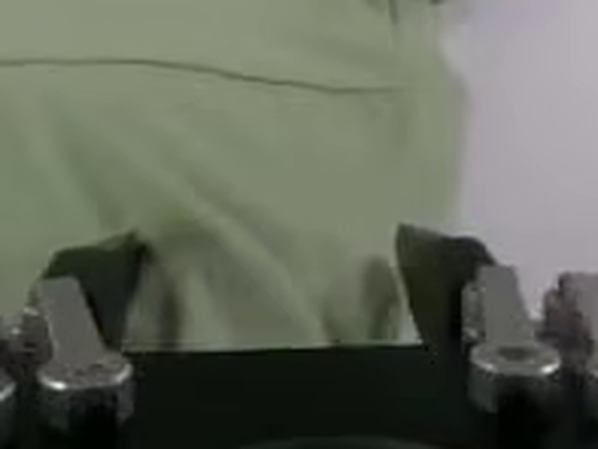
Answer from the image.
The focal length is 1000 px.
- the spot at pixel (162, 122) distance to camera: 27.2cm
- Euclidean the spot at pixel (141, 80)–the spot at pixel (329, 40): 7.6cm
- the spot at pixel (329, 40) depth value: 33.4cm
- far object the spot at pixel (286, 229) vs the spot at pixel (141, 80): the spot at pixel (141, 80)
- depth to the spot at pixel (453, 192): 27.7cm
